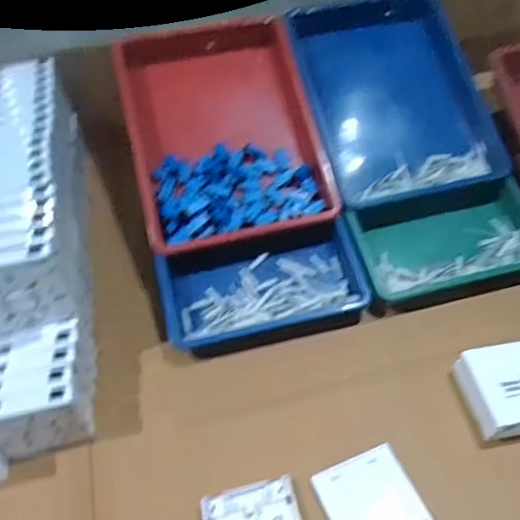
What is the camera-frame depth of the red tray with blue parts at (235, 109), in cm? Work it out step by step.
Edges: (202, 27), (246, 240)
Real span across the view ≈ 29.2 cm
Apparent span = √((246 - 202)² + (240 - 27)²) = 217 px
Focal length ≈ 530 px
Distance = focal length × real span / apparent span = 530 × 29.2 / 217 = 71.3 cm
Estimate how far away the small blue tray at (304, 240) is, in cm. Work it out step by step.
Edges: (162, 311), (364, 271)
Real span across the view ≈ 25.4 cm
Apparent span = √((364 - 162)² + (311 - 271)²) = 206 px
Distance = focal length × real span / apparent span = 530 × 25.4 / 206 = 65.3 cm
